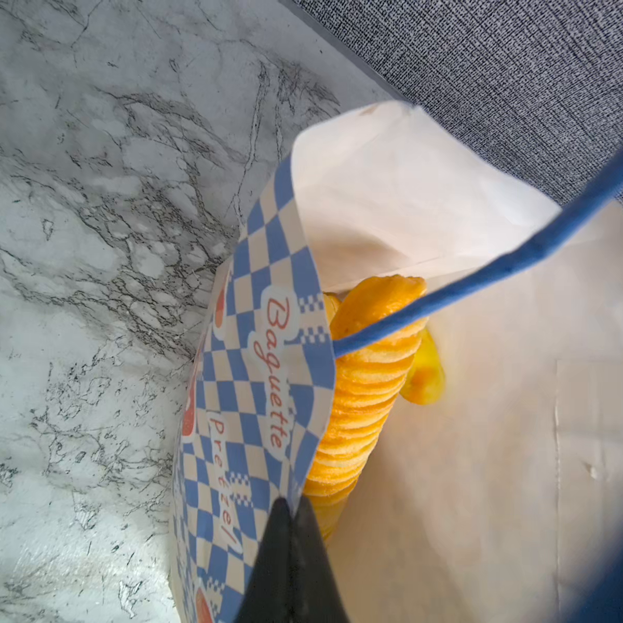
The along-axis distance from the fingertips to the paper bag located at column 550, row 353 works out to 0.099 meters.
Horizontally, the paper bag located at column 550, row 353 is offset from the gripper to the right.
